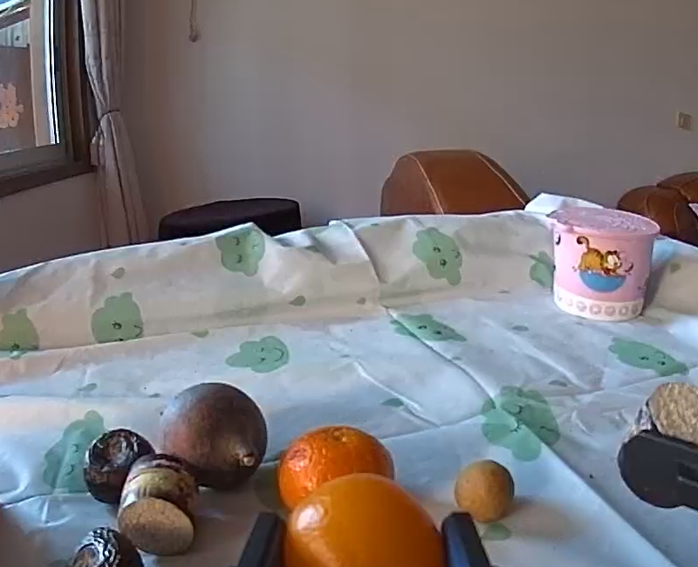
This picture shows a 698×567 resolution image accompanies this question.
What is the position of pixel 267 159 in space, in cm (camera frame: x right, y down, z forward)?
(-38.9, -60.9, 252.0)

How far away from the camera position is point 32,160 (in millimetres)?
1834

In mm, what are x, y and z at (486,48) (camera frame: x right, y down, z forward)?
(640, -1168, 2362)

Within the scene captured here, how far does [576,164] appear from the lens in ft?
8.210

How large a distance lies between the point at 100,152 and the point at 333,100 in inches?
42.66

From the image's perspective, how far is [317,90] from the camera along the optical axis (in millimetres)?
2436

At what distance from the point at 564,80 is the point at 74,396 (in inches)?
104.56

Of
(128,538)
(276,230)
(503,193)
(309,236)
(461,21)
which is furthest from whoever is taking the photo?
(461,21)

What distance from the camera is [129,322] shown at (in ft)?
1.330

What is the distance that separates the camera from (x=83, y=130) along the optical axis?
212.9 cm

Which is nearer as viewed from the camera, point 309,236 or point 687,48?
point 309,236

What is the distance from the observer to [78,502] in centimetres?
21.2

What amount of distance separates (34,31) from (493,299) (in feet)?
7.682

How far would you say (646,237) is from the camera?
40.1cm

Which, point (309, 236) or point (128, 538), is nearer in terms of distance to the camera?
point (128, 538)

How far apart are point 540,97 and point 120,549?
8.801 ft

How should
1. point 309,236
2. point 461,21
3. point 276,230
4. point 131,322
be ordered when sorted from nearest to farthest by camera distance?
point 131,322 < point 309,236 < point 276,230 < point 461,21

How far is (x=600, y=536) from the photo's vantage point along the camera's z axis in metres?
0.180

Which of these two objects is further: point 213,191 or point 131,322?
point 213,191

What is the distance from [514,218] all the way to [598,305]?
0.531 feet

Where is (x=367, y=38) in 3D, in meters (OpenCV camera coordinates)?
(0.080, -1.180, 2.363)

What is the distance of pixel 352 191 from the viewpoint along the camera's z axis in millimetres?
2566

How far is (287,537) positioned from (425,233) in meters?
0.420
